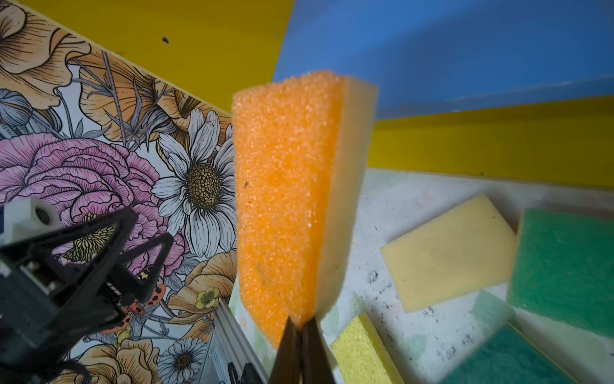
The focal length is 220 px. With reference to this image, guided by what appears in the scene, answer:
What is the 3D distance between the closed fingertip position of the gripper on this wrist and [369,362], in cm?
19.4

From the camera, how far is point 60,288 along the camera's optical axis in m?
0.152

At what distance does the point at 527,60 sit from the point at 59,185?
61.3 cm

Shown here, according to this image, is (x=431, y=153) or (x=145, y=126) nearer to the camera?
(x=431, y=153)

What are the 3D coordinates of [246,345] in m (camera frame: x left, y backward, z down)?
(0.118, -0.466, 0.288)

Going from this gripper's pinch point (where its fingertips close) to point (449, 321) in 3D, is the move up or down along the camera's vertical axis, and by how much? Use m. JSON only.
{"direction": "down", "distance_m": 0.059}

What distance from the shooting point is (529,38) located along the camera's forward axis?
3.81 inches

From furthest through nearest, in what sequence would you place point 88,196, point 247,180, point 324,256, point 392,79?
point 88,196 → point 392,79 → point 247,180 → point 324,256

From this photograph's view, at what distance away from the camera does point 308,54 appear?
0.247 metres

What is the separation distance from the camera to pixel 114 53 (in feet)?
0.697

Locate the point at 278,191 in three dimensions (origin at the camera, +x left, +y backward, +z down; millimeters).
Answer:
(9, -84, -4)

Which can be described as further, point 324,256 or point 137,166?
point 137,166

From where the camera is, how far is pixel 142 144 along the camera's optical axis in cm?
44.8

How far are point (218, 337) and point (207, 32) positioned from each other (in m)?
0.617

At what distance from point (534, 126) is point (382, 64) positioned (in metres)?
0.148

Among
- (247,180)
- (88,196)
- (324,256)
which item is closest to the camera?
(324,256)

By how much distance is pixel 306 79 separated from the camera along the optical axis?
6.6cm

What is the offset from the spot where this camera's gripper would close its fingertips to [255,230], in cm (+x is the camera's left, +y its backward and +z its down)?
(2.1, -0.9, -3.8)

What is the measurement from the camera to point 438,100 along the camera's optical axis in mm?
122

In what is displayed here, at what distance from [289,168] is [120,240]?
0.602 ft

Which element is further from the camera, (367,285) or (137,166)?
(137,166)

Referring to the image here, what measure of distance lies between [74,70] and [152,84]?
11.2 centimetres

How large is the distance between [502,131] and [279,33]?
0.953ft

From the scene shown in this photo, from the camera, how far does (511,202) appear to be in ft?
0.647

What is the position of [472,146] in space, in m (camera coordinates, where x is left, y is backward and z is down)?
(-0.174, -0.218, -0.055)

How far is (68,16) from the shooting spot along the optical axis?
0.629ft

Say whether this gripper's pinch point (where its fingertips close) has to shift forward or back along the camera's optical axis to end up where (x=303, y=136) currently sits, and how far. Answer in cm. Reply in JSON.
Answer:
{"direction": "back", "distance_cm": 2.6}
